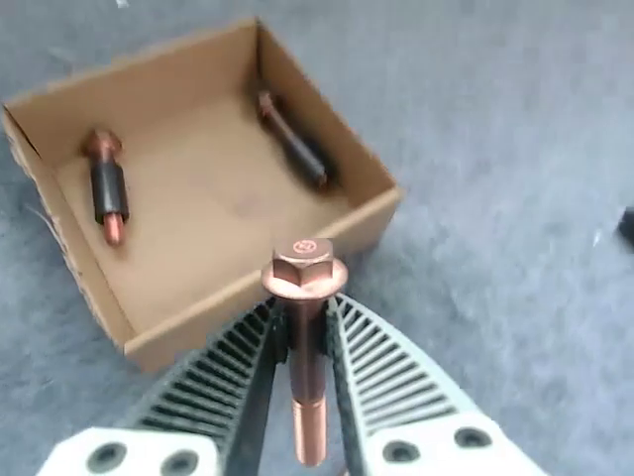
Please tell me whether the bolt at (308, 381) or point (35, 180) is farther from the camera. point (35, 180)
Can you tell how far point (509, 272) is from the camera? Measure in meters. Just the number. 0.276
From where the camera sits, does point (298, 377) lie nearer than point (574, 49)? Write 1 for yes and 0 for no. 1
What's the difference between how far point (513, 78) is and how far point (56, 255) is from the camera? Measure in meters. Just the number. 0.096
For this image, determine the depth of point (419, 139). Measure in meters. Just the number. 0.315
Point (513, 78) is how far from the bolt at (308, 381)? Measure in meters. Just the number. 0.324
